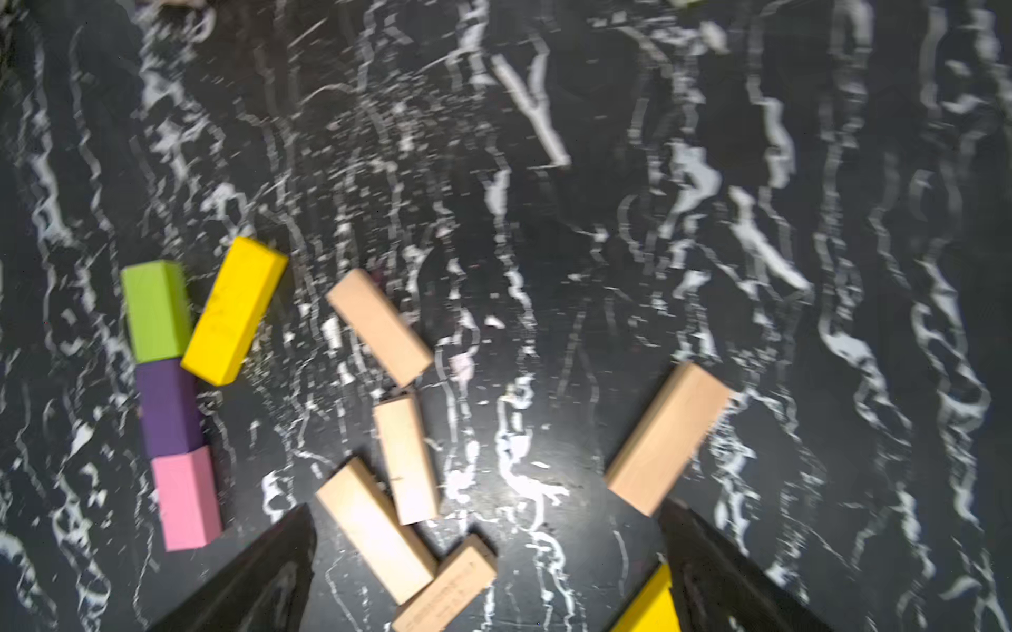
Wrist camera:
What's the range from the camera to the tan block at (405, 460)?
A. 0.123 m
B. 0.433 m
C. 0.231 m
Answer: C
teleop here, will the tan block at (405, 460) fit between the pads at 0.02 m open?
A. Yes
B. No
Answer: B
